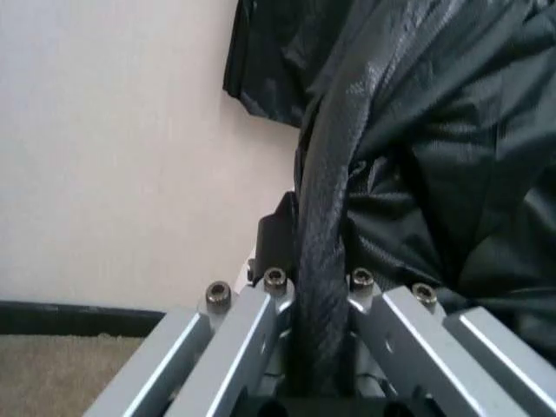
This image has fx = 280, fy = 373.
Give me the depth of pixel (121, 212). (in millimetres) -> 466
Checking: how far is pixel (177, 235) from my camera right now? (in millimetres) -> 506
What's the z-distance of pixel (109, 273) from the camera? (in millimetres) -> 504
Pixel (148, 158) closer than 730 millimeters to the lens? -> yes
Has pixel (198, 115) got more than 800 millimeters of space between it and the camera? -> no
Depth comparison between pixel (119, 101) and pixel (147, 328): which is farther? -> pixel (147, 328)
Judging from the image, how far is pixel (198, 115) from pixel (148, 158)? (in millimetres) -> 94
